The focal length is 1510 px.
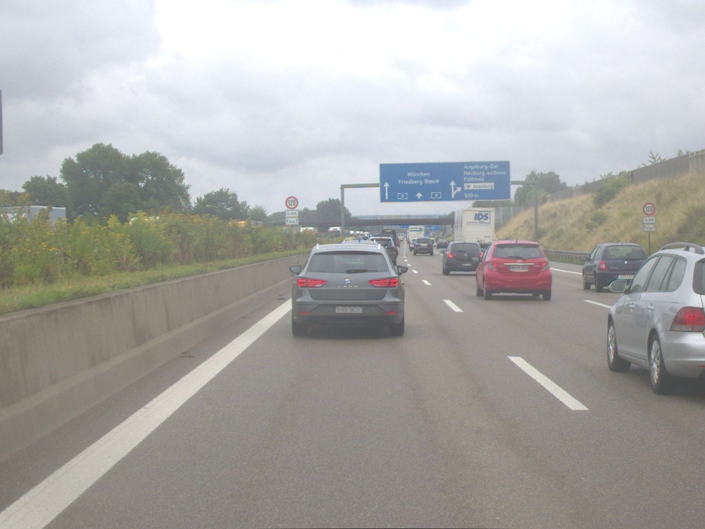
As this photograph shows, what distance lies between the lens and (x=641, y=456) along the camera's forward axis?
10.4 metres

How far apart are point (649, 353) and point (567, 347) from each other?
5.41 m

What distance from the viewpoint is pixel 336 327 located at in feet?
69.5

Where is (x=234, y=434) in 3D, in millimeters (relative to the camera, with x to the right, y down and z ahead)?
(-912, 1297, 11651)

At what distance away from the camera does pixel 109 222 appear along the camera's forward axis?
28198 mm

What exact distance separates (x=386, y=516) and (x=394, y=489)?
0.92 meters

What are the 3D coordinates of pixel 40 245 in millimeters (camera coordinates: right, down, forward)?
(-4155, -247, 20178)

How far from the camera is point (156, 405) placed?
13.7 meters

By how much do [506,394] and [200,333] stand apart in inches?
268

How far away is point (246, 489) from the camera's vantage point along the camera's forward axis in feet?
30.0

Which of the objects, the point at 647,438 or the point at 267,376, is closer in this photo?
the point at 647,438

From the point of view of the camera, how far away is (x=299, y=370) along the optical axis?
678 inches

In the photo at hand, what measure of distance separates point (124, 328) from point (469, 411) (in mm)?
3801

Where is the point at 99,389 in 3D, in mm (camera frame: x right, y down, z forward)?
(-2199, 1080, 13163)

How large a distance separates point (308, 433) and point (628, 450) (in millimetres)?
2508

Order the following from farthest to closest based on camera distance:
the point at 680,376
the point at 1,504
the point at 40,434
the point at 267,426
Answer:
the point at 680,376 → the point at 267,426 → the point at 40,434 → the point at 1,504

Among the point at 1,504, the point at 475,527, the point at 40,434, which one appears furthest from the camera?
the point at 40,434

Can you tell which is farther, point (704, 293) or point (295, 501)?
point (704, 293)

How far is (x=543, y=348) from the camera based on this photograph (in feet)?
68.3

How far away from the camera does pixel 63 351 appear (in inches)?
480

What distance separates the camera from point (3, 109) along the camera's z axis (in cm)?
6682

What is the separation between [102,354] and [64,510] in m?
5.47
